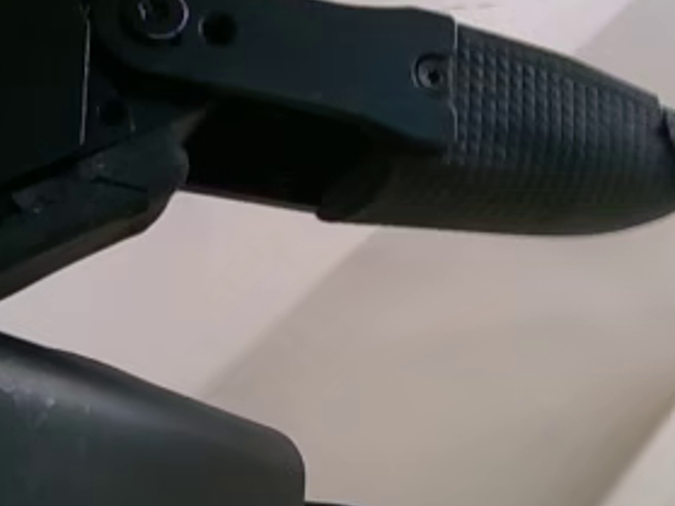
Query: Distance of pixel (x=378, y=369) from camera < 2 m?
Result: Yes
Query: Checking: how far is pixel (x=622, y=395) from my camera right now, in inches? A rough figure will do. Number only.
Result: 34
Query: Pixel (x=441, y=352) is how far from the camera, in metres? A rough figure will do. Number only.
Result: 0.83
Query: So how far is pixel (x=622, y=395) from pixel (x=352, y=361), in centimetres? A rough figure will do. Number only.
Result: 24
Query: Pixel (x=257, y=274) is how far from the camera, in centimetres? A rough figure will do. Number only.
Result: 68
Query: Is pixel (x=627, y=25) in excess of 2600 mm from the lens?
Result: No
